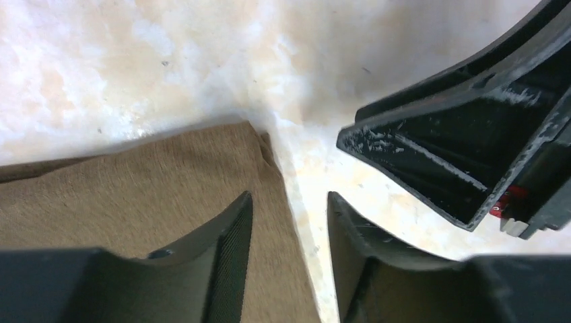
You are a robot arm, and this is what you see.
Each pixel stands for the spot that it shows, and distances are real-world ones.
Kindly provide the distance between the spot at pixel (x=237, y=56) and the spot at pixel (x=396, y=120).
Answer:
10.5 centimeters
Tell me if the spot at pixel (x=262, y=171) is nearer to the camera than 10 centimeters.
Answer:
No
From where this photo was taken, how far away is the spot at pixel (x=407, y=23)?
Answer:
18.3 centimeters
hey which is further back, the spot at pixel (x=237, y=56) or the spot at pixel (x=467, y=237)
Answer:
The spot at pixel (x=467, y=237)
